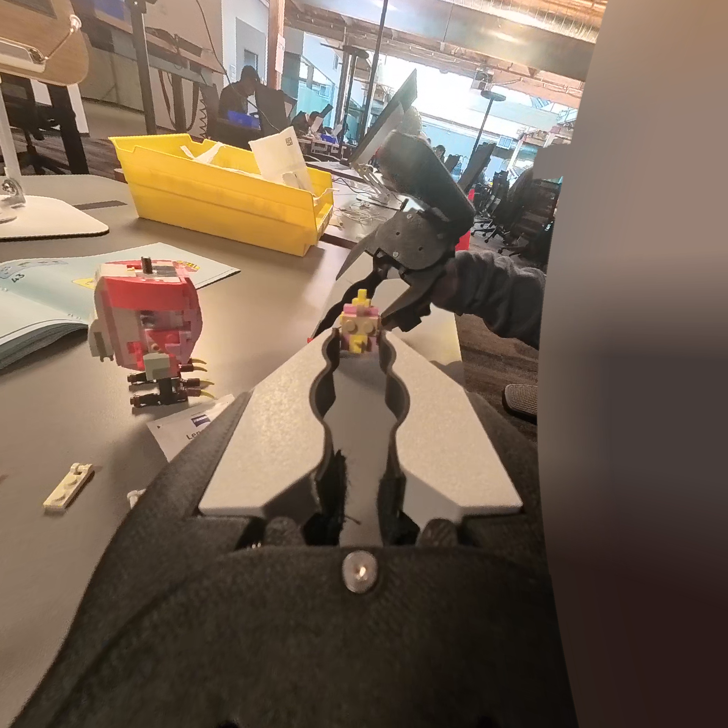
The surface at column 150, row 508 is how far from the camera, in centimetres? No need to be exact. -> 6 cm.
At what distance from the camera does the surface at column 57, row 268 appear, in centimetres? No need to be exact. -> 29 cm.
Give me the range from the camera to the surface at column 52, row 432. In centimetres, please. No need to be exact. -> 17 cm.
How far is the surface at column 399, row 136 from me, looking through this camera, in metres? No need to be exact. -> 0.21 m.
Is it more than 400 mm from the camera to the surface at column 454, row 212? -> No.
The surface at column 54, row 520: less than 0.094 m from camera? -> No.
